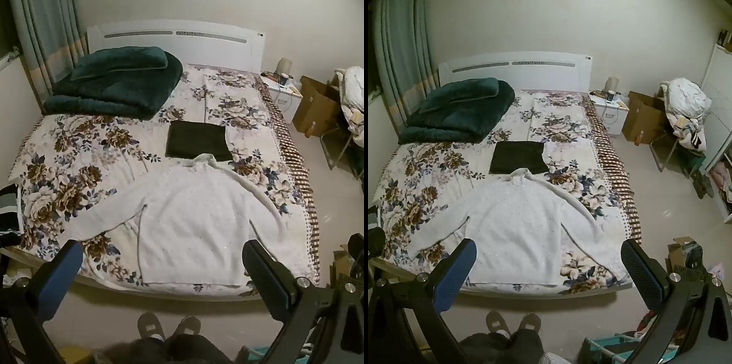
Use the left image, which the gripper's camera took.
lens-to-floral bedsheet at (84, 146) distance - 916 mm.
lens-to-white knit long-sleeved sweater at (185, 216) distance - 742 mm.
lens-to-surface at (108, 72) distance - 1064 mm.
